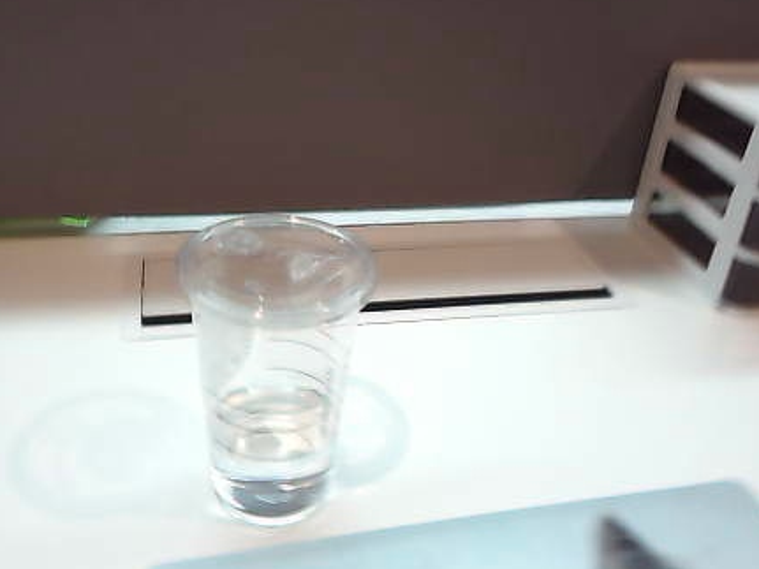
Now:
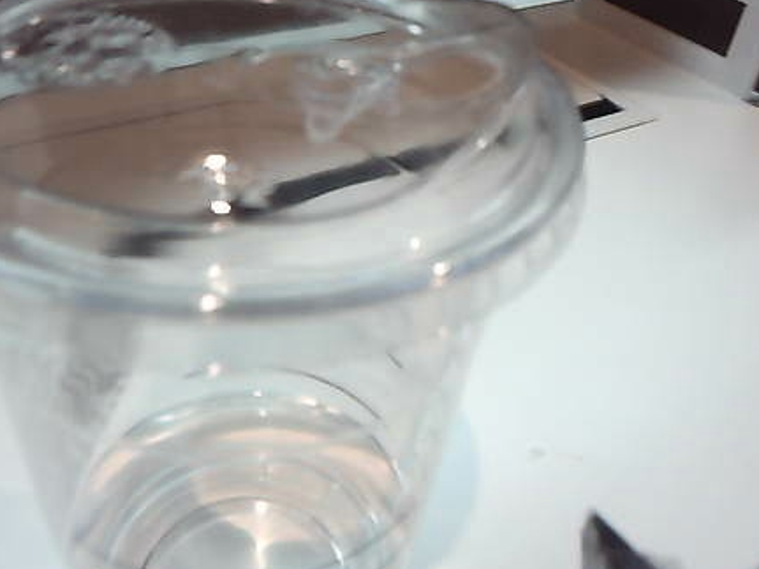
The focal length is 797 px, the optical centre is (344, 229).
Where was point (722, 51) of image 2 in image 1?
[704, 269]
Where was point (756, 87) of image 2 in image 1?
[721, 297]
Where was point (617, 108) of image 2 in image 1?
[609, 295]
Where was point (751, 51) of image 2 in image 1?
[719, 273]
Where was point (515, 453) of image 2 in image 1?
[425, 454]
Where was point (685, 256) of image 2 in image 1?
[590, 389]
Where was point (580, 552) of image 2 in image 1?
[432, 497]
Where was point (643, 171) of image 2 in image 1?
[599, 337]
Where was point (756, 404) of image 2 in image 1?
[574, 467]
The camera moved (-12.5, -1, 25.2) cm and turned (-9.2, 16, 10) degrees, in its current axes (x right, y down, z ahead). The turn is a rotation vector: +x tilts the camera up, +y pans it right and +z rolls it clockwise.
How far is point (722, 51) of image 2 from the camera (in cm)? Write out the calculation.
Match in image 1: (704, 269)
Lens distortion: small
Without the rotation = (704, 269) rotated by (9.2, -16, -10) degrees = (454, 102)
Disparity in x = 454 − 722 = -268 px
Pixels from centre = 454 − 344 = 110 px
Depth = (focal length × move right − pixels from centre × move ahead) / disparity = (797 × (-12.5) − 110 × 25.2) / (-268) = (-9962.5 − 2772) / (-268) = -12734.5 / (-268) = 47.5 cm
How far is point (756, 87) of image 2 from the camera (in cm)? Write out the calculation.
Match in image 1: (721, 297)
Lens distortion: small
Without the rotation = (721, 297) rotated by (9.2, -16, -10) degrees = (471, 125)
Disparity in x = 471 − 756 = -285 px
Pixels from centre = 471 − 344 = 127 px
Depth = (focal length × move right − pixels from centre × move ahead) / disparity = (797 × (-12.5) − 127 × 25.2) / (-285) = (-9962.5 − 3200.4) / (-285) = -13162.9 / (-285) = 46.2 cm
